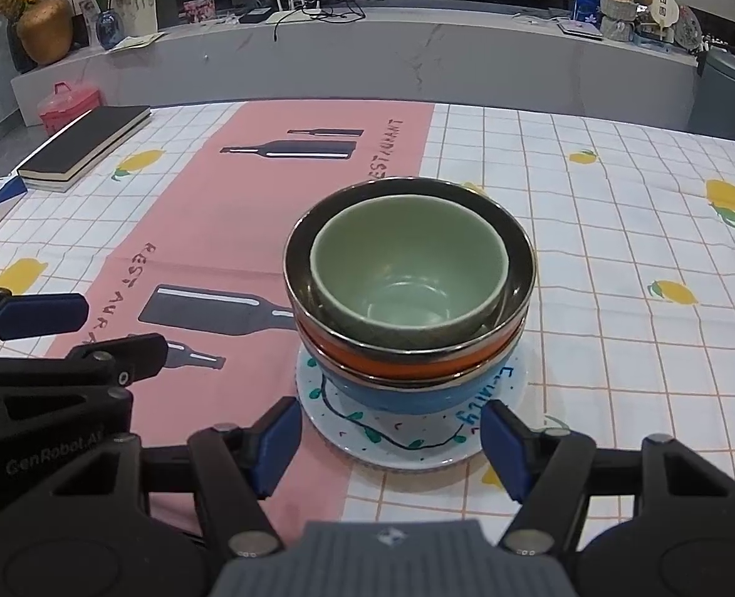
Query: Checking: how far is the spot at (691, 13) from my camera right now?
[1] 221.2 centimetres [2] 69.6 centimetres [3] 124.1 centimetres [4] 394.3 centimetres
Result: [3]
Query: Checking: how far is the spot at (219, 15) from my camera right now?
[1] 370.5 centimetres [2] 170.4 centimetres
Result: [2]
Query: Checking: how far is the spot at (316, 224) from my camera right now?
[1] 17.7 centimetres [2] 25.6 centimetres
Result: [2]
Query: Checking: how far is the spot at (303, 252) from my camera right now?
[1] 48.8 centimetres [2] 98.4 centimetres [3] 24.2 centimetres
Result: [3]
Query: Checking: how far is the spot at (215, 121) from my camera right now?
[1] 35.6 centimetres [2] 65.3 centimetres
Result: [2]
